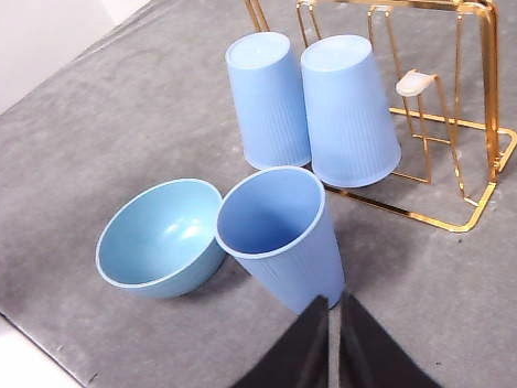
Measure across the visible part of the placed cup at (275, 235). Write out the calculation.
True span ≈ 11.5 cm
Edge pixels: (260, 171), (293, 312)
Span in pixels = sqrt((293 - 260)^2 + (312 - 171)^2) = 145 px
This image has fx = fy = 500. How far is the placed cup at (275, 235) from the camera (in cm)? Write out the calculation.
Distance = focal length * true span / span in pixels = 500 * 11.5 / 145 = 39.7 cm
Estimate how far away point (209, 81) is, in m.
0.704
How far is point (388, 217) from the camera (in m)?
0.453
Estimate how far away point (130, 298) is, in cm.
47.5
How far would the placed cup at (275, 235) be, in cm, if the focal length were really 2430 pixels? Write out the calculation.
Distance = focal length * true span / span in pixels = 2430 * 11.5 / 145 = 192.7 cm
